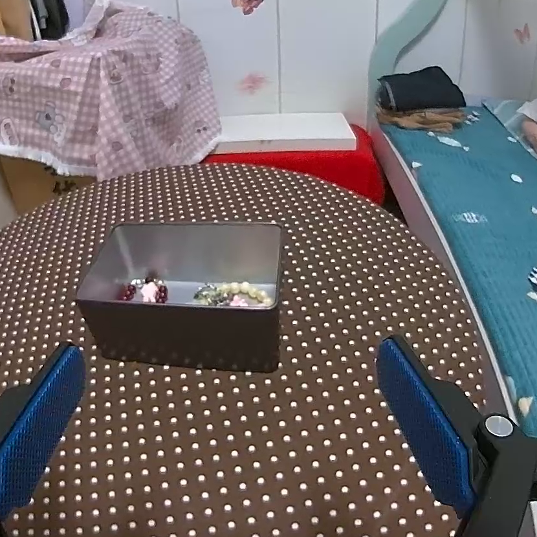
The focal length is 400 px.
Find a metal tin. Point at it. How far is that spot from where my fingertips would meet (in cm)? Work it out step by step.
Where the fingertips would meet: at (230, 352), depth ≈ 12.9 cm
Metal tin: at (177, 332), depth ≈ 26.9 cm
Ahead = object depth − fingertip depth = 26.9 − 12.9 = 14.0 cm
Right of the fingertips ≈ -3.5 cm
Down from the fingertips ≈ 2.6 cm
Distance = √(ahead² + right² + down²) = √(14.0² + (-3.5)² + 2.6²) = 14.7 cm
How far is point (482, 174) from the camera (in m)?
1.035
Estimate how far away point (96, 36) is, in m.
1.369
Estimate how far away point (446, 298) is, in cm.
31.6
